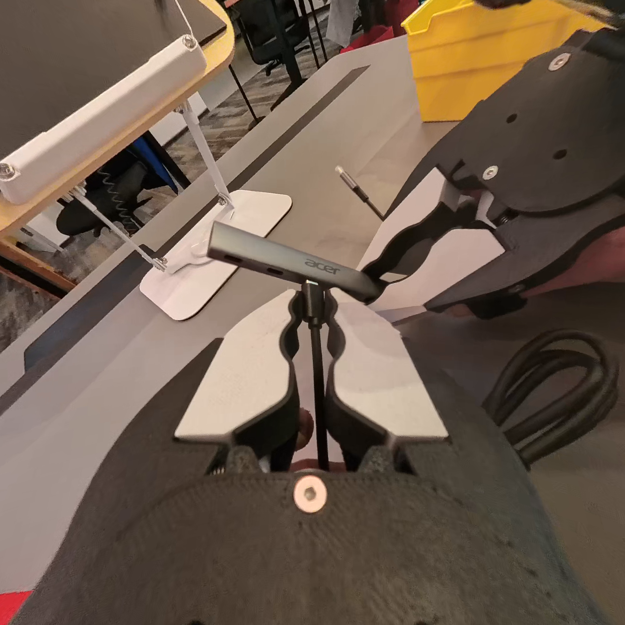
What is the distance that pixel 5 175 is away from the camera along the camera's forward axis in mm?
195

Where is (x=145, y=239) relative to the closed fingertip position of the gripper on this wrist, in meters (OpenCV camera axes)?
(-0.318, -0.129, 0.354)

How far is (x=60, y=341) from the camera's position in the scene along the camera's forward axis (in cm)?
39.9

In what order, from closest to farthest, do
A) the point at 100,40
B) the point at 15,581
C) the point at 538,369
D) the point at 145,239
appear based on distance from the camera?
the point at 538,369 → the point at 15,581 → the point at 100,40 → the point at 145,239

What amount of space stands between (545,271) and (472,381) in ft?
0.30

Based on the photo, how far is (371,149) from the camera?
36.2cm

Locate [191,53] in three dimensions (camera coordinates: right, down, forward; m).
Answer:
(-0.111, -0.238, 0.241)

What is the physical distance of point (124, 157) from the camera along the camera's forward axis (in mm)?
1467

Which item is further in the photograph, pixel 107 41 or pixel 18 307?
pixel 18 307

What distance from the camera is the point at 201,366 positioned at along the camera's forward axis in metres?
0.08

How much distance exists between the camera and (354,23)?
2838 millimetres

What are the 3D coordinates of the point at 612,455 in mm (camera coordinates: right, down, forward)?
(144, 69, 126)

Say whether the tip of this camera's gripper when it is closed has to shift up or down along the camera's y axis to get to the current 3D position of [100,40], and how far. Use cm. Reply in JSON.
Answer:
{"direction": "up", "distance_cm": 23.1}

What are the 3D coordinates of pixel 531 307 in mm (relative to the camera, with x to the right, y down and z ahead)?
(147, -4, 176)

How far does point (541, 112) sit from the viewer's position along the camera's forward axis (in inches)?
4.05

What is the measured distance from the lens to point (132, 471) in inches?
2.21

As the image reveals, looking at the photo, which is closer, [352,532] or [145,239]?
[352,532]

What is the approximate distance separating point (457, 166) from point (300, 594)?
16.7cm

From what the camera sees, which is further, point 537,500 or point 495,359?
point 495,359

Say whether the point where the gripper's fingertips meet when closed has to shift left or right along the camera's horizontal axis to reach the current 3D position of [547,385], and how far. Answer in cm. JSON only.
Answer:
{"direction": "right", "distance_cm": 13.4}

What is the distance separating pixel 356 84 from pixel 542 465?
2.142 ft

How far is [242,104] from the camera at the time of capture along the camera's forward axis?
143.70 inches

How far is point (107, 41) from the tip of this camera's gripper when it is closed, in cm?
30.9

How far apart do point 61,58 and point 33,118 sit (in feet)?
0.20

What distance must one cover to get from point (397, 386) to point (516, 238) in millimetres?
82

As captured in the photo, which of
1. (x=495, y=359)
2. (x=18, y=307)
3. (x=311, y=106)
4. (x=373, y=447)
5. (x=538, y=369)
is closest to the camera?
(x=373, y=447)

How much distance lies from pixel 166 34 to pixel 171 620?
39.4 centimetres
